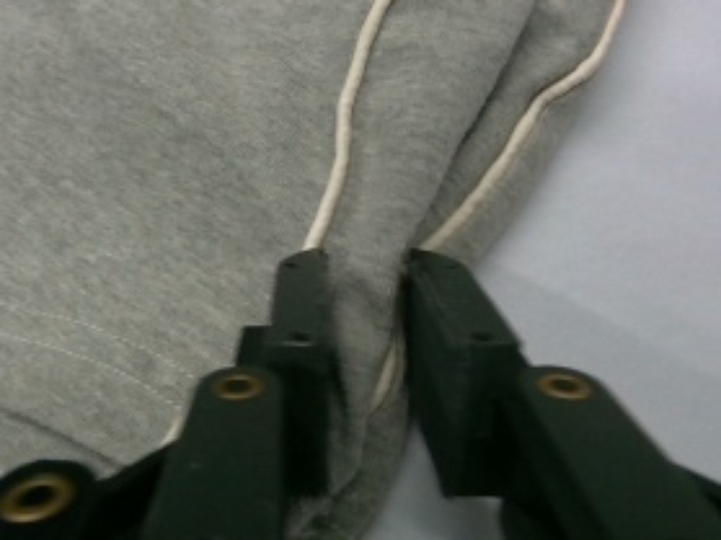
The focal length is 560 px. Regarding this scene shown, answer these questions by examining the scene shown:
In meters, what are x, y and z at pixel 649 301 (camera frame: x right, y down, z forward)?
(0.055, 0.006, 0.110)

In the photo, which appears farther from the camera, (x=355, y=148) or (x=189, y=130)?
(x=189, y=130)

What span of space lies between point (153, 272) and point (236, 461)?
0.231 feet

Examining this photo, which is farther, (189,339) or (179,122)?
(179,122)

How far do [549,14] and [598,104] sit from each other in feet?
0.117

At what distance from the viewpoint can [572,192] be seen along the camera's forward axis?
11.1cm

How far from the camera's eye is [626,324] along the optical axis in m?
0.109

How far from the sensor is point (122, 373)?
0.103m

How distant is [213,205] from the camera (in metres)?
0.125

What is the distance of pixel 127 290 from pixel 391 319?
0.058 metres

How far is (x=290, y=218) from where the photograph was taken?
11.7cm

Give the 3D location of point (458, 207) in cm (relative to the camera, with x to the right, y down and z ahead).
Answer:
(1.9, -1.2, 10.9)

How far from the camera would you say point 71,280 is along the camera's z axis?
0.116 m

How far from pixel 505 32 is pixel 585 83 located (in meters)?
0.022

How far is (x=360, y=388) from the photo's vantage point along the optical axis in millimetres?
88

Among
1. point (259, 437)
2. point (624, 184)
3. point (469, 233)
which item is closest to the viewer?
point (259, 437)

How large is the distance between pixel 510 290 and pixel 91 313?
8.1cm

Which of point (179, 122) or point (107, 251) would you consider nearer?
point (107, 251)

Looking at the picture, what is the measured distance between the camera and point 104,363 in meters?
0.104

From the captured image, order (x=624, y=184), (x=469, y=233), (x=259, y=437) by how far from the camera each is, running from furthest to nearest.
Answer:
(x=624, y=184) → (x=469, y=233) → (x=259, y=437)

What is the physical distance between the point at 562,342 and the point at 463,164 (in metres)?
0.040

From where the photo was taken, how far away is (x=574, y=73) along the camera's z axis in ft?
0.403

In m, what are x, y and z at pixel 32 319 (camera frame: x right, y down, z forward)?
(-0.067, 0.010, 0.111)
